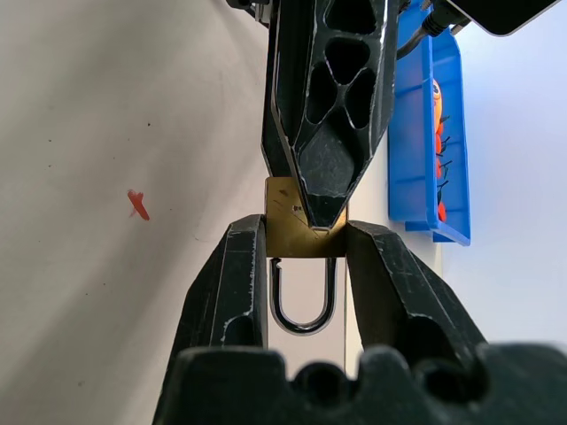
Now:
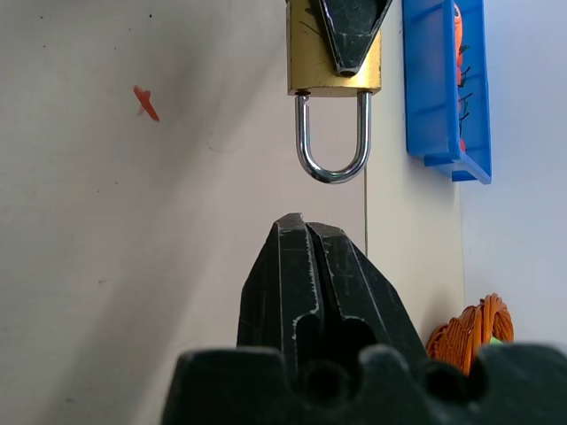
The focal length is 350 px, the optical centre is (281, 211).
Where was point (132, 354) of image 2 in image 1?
out of view
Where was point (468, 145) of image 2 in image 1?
[447, 207]
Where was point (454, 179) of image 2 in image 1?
[435, 240]
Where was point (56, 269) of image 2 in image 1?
[39, 377]
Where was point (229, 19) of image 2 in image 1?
[221, 116]
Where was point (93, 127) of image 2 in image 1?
[87, 234]
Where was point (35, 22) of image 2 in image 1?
[44, 146]
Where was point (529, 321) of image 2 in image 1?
hidden
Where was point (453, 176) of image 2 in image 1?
[434, 237]
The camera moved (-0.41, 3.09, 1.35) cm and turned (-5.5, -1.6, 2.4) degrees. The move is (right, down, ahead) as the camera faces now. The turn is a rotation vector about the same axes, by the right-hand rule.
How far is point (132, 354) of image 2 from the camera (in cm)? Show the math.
Match in image 1: out of view, so can't triangulate
Depth by eye ≈ 13.4 cm
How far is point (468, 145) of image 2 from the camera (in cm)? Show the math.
Match in image 1: (447, 207)
Lens distortion: small
Corrected for the turn = (447, 207) rotated by (5.5, 1.6, -2.4) degrees = (459, 166)
Shift in y = 166 − 145 = 21 px
Pixels from centre = 166 − 211 = -45 px
Depth = (focal length × move down − pixels from centre × move ahead) / shift = (350 × 3.09 − (-45) × 1.35) / 21 = (1081.5 − (-60.75)) / 21 = 1142.25 / 21 = 54.4 cm
